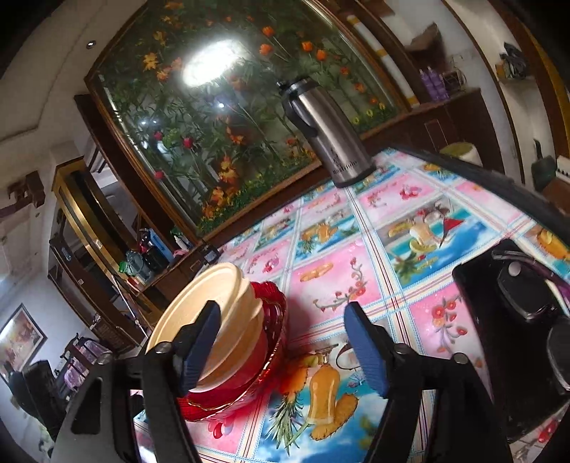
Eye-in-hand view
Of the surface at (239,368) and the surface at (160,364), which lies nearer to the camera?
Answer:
The nearer one is the surface at (160,364).
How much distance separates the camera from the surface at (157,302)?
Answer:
I'd estimate 2.045 m.
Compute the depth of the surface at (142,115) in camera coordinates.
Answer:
The camera is 1.241 m from the surface at (142,115).
